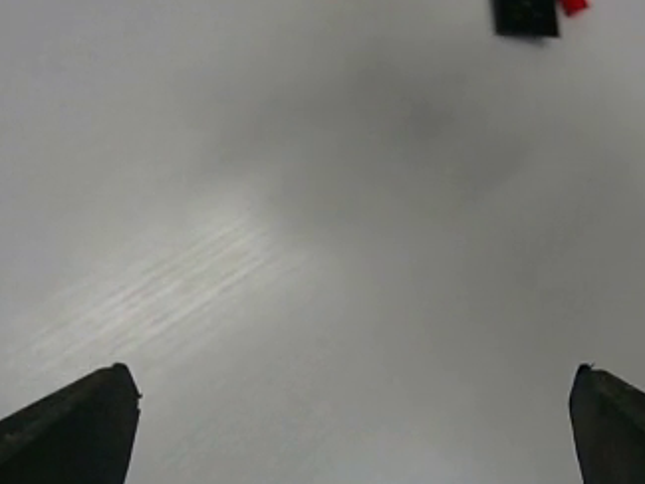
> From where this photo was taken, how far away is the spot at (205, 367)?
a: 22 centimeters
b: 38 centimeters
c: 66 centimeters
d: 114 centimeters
b
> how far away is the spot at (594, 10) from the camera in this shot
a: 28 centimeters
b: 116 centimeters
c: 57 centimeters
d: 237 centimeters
c
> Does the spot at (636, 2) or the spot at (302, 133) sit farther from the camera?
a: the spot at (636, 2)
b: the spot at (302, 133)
a
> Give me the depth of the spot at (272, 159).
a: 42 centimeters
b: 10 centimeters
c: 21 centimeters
a
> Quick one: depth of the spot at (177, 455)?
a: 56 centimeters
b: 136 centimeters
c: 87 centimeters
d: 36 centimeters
d
